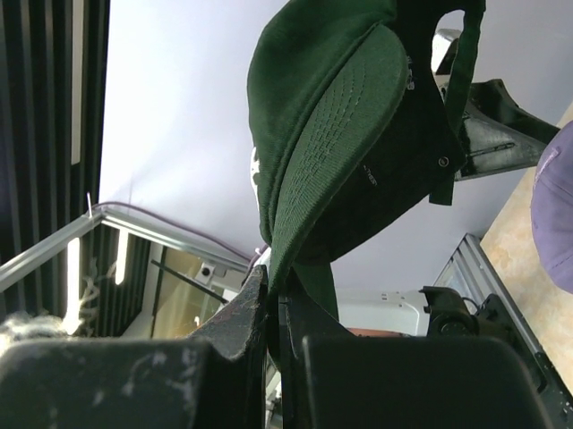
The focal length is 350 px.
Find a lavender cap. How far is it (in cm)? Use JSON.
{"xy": [551, 203], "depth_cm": 23.7}
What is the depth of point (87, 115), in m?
2.415
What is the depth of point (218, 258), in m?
0.943
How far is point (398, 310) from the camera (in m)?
0.547
